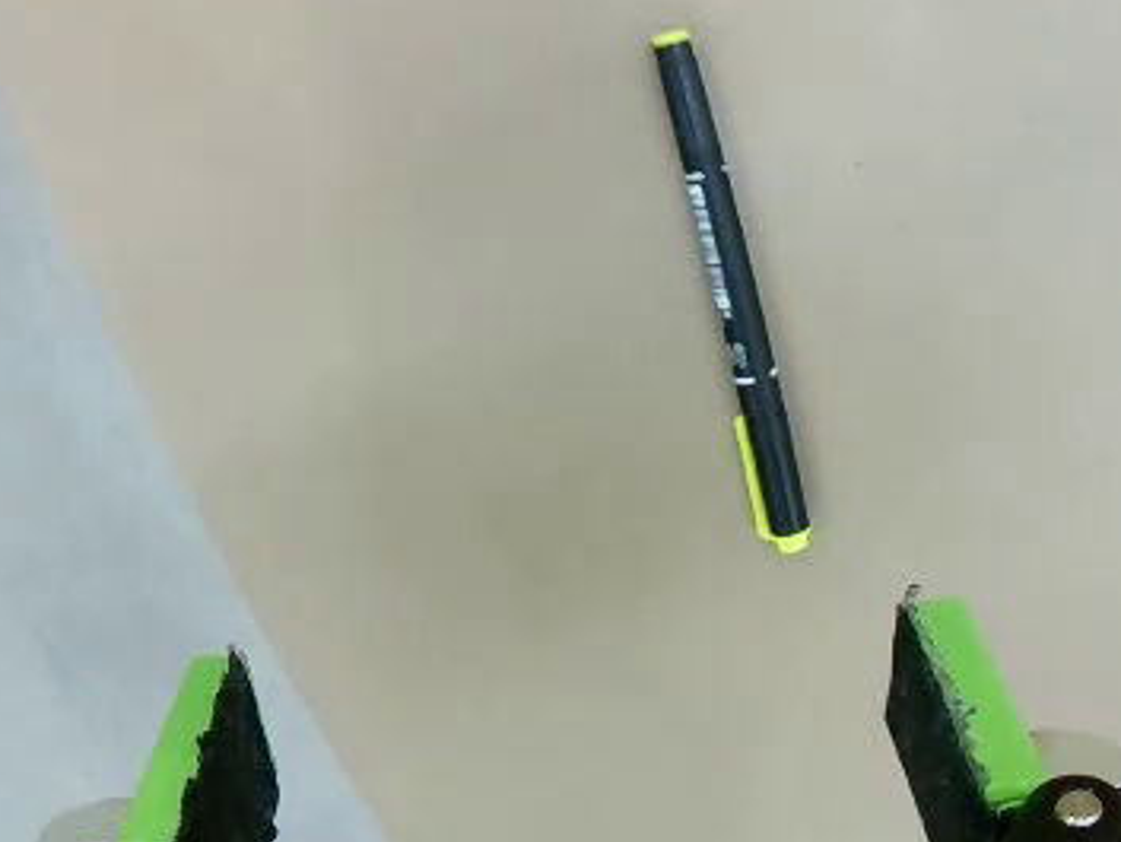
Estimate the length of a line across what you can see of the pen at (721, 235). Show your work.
Actual size ≈ 13.3 cm
Opposite edges: (677, 30), (789, 552)
Apparent size = √((789 − 677)² + (552 − 30)²) = 534 px
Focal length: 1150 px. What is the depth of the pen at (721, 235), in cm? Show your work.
Distance from the camera = focal length × actual size ÷ apparent size = 1150 × 13.3 ÷ 534 = 28.6 cm
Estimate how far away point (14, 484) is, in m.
1.345
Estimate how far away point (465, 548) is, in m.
0.306
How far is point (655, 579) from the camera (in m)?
0.298
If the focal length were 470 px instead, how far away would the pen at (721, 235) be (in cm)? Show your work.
Distance from the camera = focal length × actual size ÷ apparent size = 470 × 13.3 ÷ 534 = 11.7 cm
